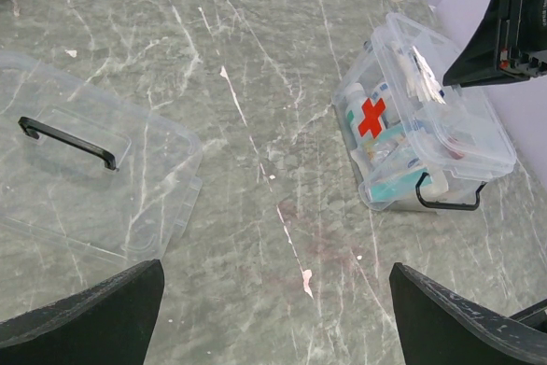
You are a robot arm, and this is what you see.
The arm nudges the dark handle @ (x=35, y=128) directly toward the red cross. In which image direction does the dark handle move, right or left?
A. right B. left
A
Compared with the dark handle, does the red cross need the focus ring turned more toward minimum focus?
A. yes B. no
B
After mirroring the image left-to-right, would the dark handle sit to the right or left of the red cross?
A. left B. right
B
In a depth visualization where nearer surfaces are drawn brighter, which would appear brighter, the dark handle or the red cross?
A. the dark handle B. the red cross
A
